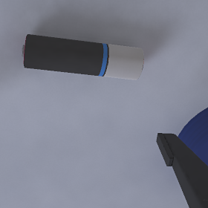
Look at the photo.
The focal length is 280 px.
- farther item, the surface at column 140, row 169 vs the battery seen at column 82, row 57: surface at column 140, row 169
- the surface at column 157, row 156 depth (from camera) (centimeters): 16.8
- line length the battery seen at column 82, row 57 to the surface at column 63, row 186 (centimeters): 9.1
